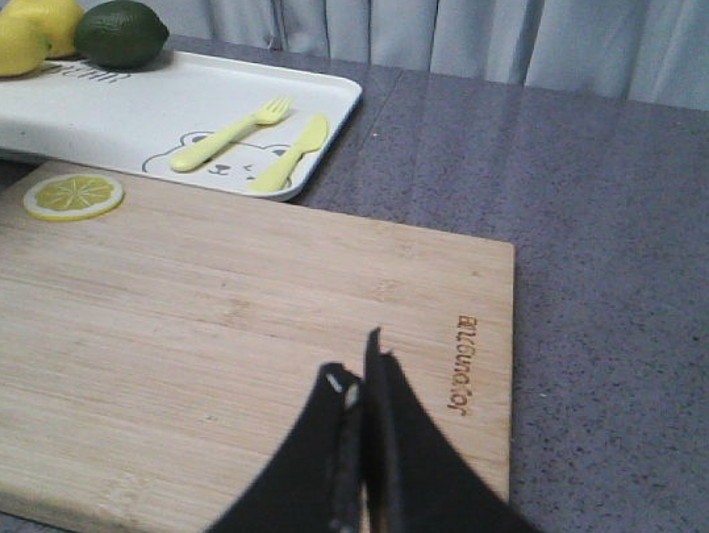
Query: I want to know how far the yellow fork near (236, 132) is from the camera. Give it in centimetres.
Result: Somewhere near 53.4 centimetres.
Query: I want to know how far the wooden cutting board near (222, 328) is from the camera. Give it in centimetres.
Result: Somewhere near 32.9 centimetres.
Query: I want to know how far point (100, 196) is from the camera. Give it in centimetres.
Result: Somewhere near 41.5 centimetres.
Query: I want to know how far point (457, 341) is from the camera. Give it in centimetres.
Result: Somewhere near 33.4 centimetres.
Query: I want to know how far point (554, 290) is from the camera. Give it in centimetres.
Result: Somewhere near 40.6 centimetres.
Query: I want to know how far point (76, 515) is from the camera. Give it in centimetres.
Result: Somewhere near 24.6 centimetres.
